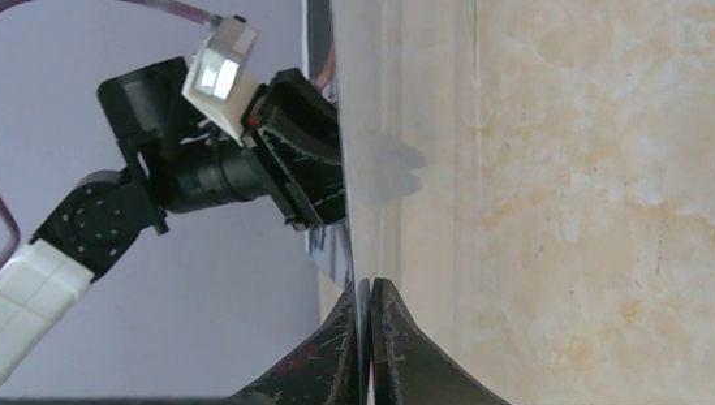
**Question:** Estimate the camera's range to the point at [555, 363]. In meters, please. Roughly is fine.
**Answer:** approximately 0.32 m

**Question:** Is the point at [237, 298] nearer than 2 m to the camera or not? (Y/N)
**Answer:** Y

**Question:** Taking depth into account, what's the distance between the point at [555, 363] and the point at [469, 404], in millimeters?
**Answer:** approximately 272 mm

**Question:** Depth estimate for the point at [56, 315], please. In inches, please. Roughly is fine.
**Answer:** approximately 17 in

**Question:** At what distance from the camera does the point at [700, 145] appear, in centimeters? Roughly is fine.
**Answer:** approximately 22 cm

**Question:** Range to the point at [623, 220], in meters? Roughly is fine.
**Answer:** approximately 0.26 m

